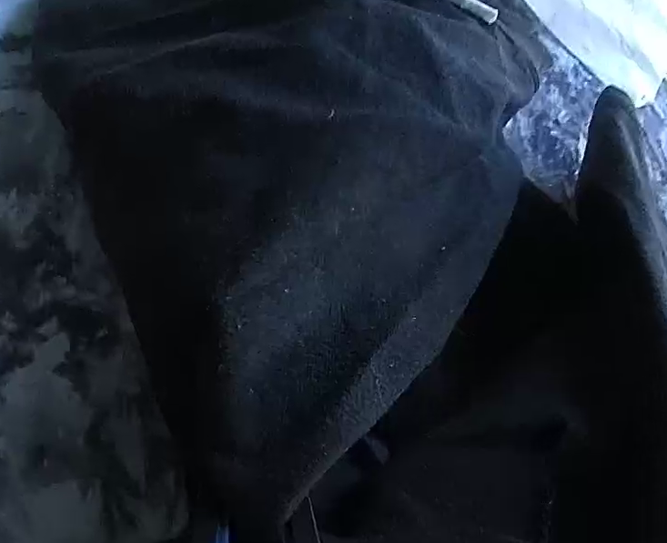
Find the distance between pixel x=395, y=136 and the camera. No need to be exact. The camera is 15cm from pixel x=395, y=136.
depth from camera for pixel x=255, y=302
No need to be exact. The camera is 12cm from pixel x=255, y=302.
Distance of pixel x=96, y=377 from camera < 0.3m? yes
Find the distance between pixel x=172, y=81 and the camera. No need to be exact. 15cm.
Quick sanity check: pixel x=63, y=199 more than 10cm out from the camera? yes
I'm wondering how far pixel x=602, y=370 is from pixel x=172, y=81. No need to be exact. About 15cm, straight-line.
